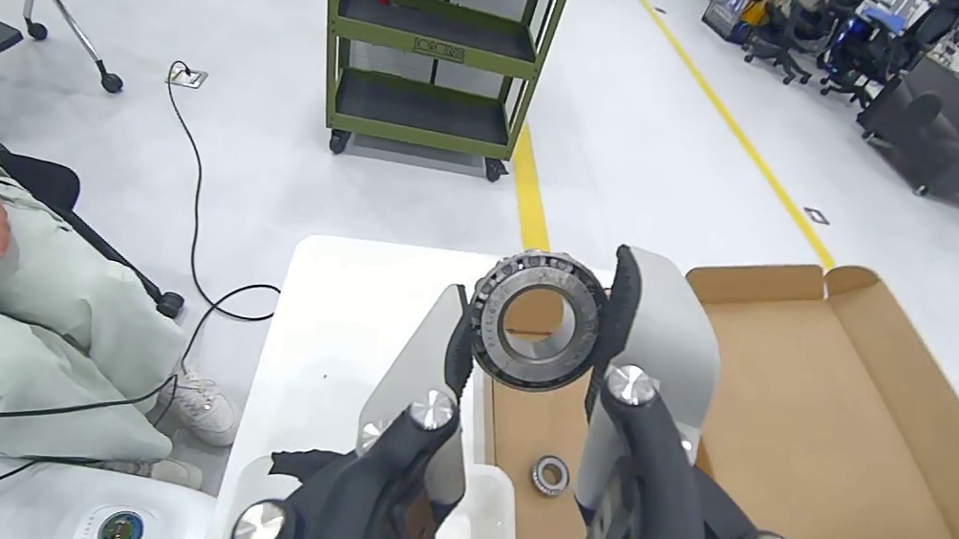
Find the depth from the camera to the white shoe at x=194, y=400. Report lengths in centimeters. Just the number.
85.7
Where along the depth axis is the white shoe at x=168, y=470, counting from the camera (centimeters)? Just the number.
77.5
